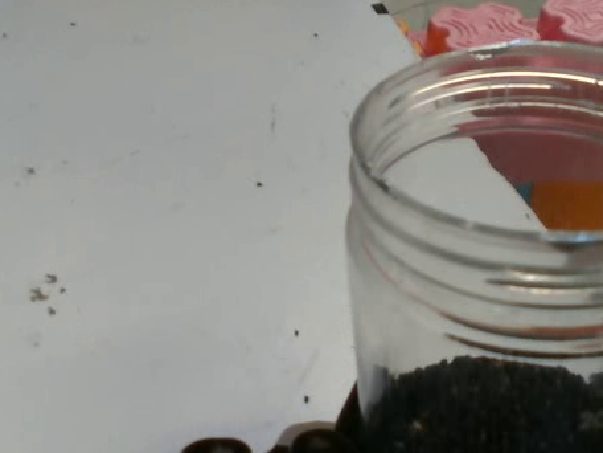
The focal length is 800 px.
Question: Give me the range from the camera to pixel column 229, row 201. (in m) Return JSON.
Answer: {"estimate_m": 0.40}

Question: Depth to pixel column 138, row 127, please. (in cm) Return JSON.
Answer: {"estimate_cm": 45}

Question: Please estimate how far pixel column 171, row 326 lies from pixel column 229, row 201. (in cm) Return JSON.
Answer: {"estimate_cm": 8}

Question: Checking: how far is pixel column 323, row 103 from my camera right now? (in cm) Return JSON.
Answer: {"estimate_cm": 47}

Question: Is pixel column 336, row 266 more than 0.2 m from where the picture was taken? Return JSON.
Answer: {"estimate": true}

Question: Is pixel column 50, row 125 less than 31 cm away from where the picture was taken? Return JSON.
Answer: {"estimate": false}

